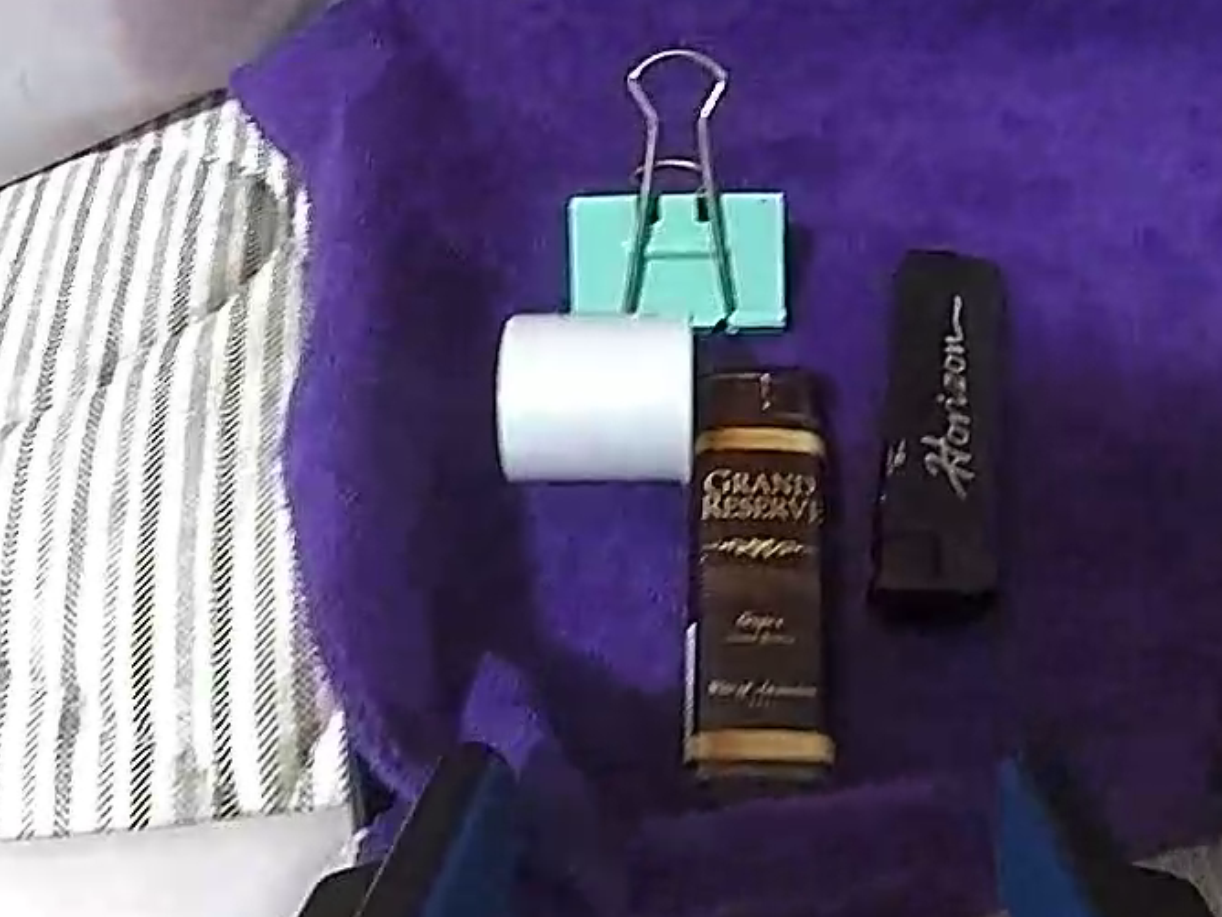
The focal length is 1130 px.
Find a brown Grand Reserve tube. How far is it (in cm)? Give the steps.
Location: (761, 579)
Opposite edges: (690, 578), (825, 578)
Size in the image = 825 - 690 = 135 px
Physical size: about 2.1 cm
Depth = focal length * physical size / size in the image = 1130 * 2.1 / 135 = 17.6 cm
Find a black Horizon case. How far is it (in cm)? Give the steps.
Location: (941, 436)
Opposite edges: (883, 432), (998, 440)
Size in the image = sqrt((998 - 883)^2 + (440 - 432)^2) = 115 px
Physical size: about 2.1 cm
Depth = focal length * physical size / size in the image = 1130 * 2.1 / 115 = 20.6 cm
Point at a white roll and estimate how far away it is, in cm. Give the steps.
Location: (593, 399)
Opposite edges: (496, 399), (692, 399)
Size in the image = 692 - 496 = 196 px
Physical size: about 3.2 cm
Depth = focal length * physical size / size in the image = 1130 * 3.2 / 196 = 18.4 cm
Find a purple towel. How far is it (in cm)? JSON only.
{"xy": [1142, 387], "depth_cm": 21.9}
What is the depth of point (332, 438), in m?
0.162
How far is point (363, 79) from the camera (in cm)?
21.3
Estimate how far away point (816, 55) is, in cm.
25.8
